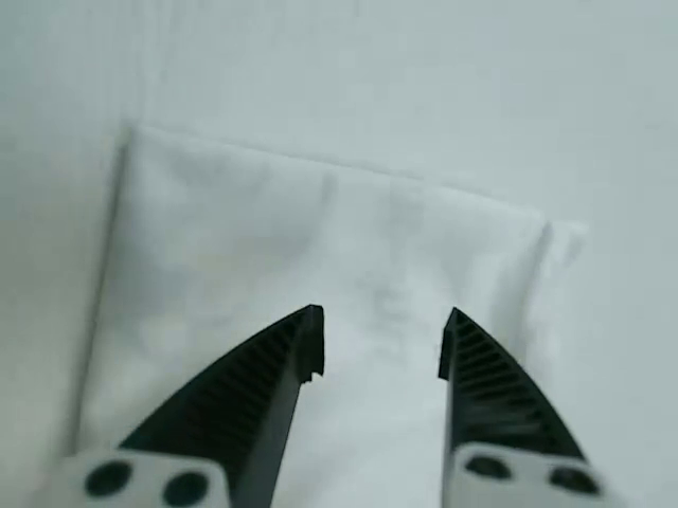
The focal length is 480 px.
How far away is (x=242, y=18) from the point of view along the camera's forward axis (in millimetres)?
198

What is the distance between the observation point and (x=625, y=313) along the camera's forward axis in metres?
0.231

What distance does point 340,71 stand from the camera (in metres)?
0.206

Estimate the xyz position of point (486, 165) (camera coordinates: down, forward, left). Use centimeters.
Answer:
(-4.1, 21.9, -6.3)

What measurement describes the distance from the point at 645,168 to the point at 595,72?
5.5cm

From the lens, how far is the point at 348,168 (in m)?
0.195

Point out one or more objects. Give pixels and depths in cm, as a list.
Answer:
- folded white shirt (319, 243): 18.6 cm

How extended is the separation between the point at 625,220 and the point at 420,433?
145 millimetres

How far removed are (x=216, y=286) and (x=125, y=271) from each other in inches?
1.24

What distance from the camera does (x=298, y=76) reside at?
20.1 cm

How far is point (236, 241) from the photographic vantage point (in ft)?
0.590

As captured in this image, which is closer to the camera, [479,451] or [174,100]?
[479,451]

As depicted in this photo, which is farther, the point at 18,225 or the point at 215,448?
the point at 18,225

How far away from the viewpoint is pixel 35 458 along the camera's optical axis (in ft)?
0.536

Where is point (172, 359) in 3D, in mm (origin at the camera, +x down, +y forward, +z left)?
(38, 171, 63)

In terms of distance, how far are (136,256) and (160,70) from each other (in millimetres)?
74

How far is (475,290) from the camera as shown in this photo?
21.0 centimetres

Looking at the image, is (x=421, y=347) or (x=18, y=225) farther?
(x=421, y=347)
